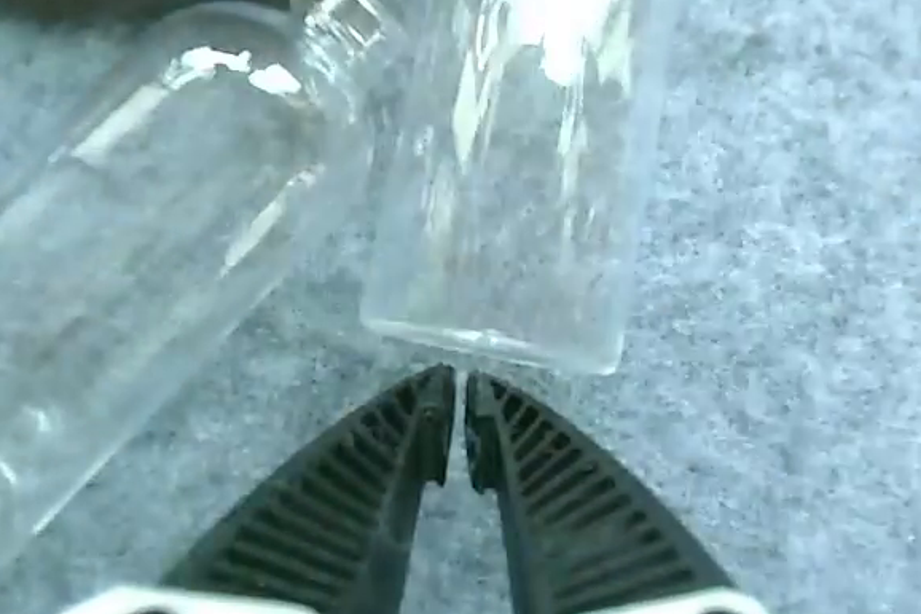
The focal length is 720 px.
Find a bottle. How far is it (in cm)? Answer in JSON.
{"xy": [223, 144], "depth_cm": 14.0}
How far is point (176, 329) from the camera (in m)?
0.135
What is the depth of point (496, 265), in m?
0.138
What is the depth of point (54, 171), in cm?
13.8
